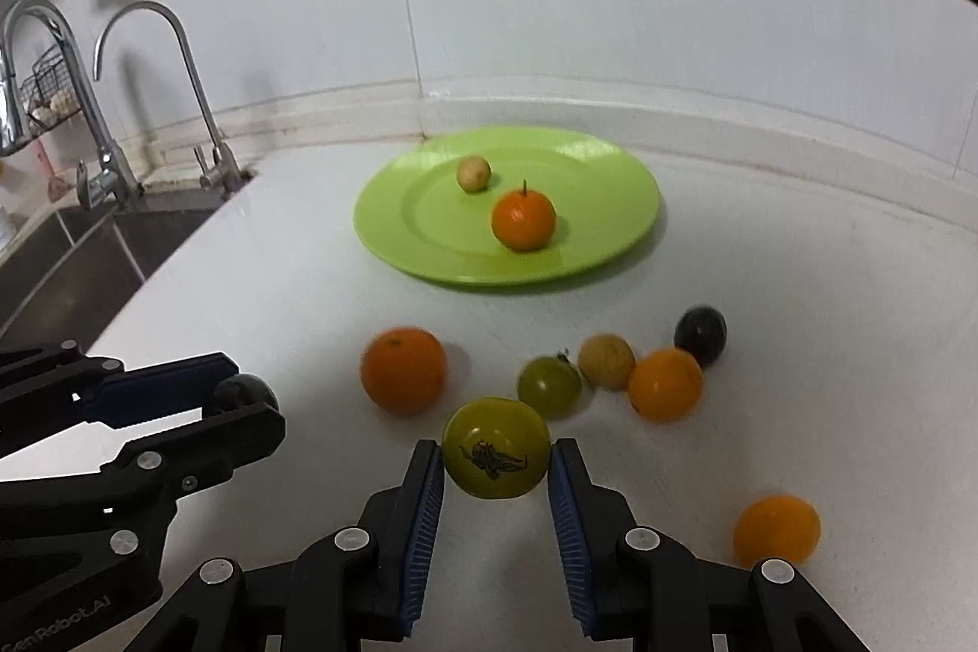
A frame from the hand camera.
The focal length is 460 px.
[request] open gripper how much for the yellow-green fruit located at (x=606, y=359)?
1. 0.014m 2. 0.026m
[reply] 2
[request] Find the true width of the orange fruit located at (x=403, y=366).
1. 0.038m 2. 0.057m 3. 0.084m
[reply] 1
[request] What's the depth of the dark purple fruit located at (x=702, y=332) in this frame?
1. 0.367m 2. 0.063m 3. 0.113m 4. 0.204m
[reply] 4
[request] Please tell me whether the small pale fruit located at (x=474, y=174) or the yellow-green fruit located at (x=606, y=359) is farther from the camera.
1. the small pale fruit 2. the yellow-green fruit
[reply] 1
[request] The orange fruit located at (x=403, y=366) or the lime-green plate located at (x=412, y=218): which one is nearer the camera?
1. the lime-green plate 2. the orange fruit
[reply] 2
